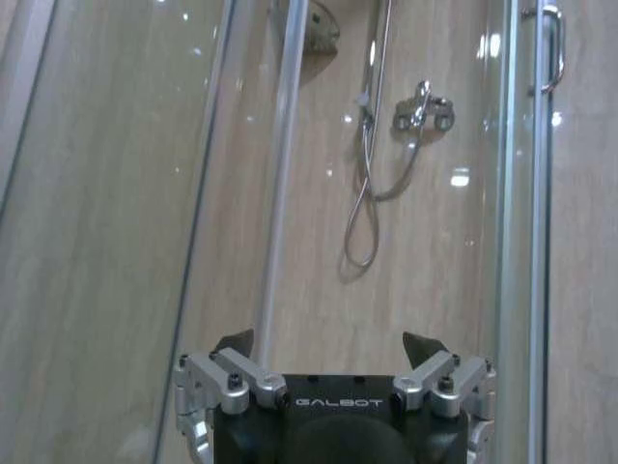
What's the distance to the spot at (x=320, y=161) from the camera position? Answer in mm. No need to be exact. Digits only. 1289
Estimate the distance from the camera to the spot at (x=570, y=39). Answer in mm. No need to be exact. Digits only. 1052
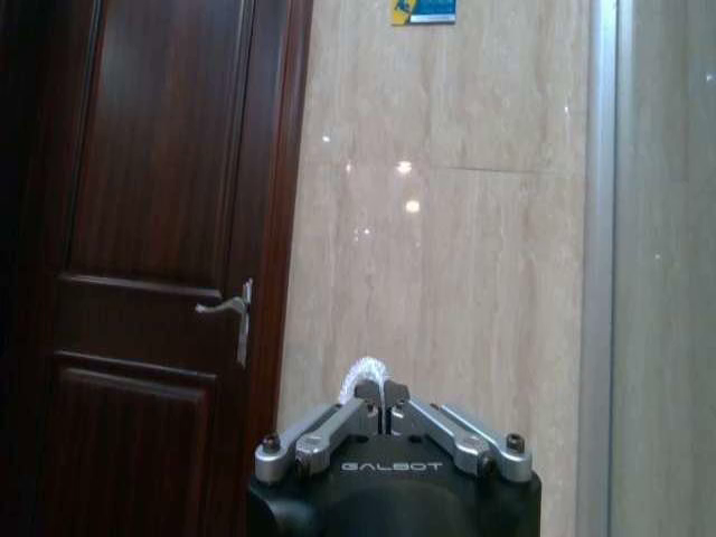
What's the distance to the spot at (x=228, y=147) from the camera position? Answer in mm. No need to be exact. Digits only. 874
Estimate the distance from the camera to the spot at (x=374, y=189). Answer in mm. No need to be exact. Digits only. 700
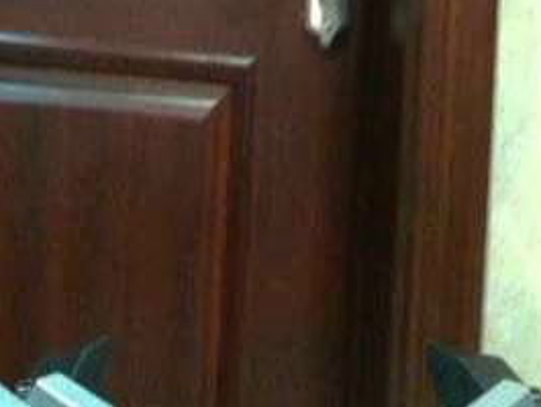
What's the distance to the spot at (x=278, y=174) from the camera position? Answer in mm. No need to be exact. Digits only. 696
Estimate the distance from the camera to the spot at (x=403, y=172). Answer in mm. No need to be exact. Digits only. 610
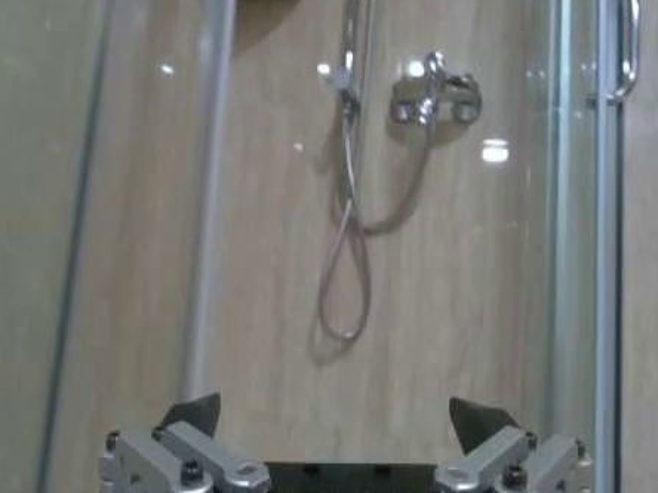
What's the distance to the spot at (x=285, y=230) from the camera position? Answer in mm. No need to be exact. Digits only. 1235
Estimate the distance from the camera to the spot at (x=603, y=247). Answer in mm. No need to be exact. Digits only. 677
